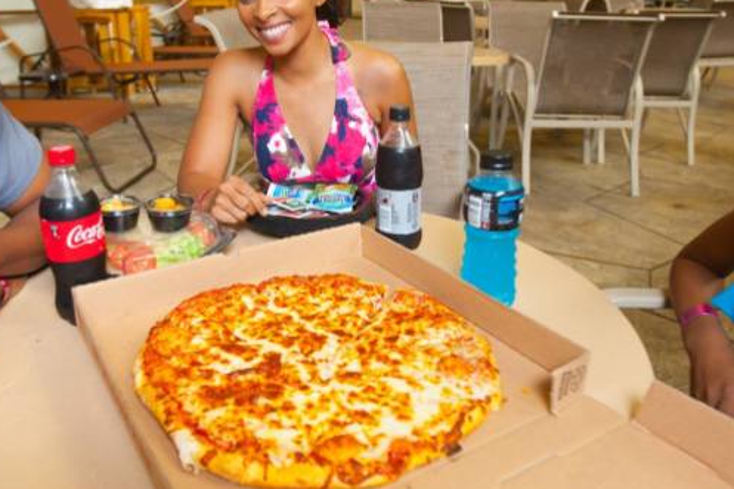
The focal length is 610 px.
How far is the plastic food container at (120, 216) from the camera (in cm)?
121.5
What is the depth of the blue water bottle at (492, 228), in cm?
105.8
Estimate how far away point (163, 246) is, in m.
1.18
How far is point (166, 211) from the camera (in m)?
1.22
